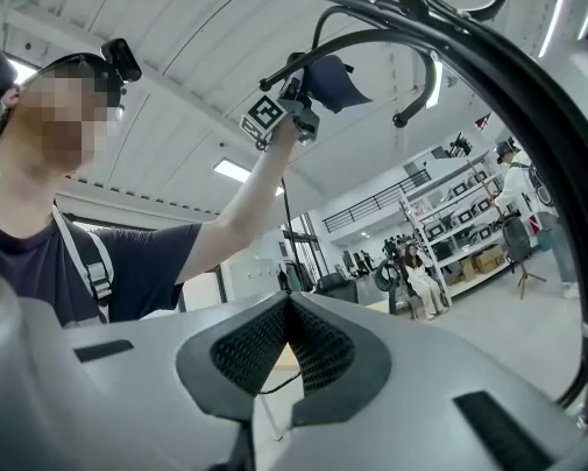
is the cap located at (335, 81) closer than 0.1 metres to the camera No.
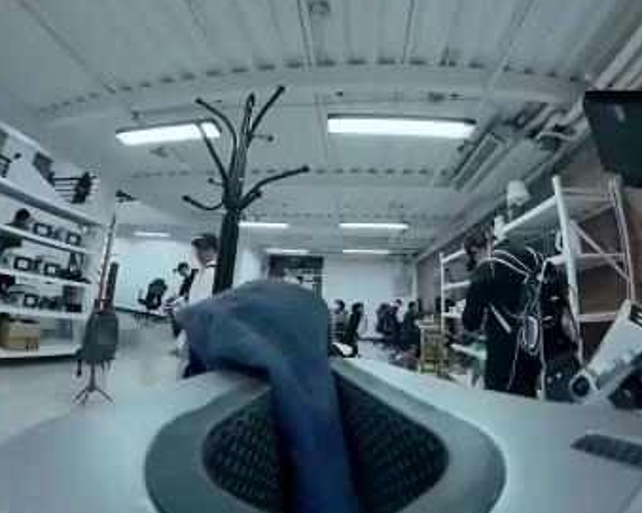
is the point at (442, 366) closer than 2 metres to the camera No.
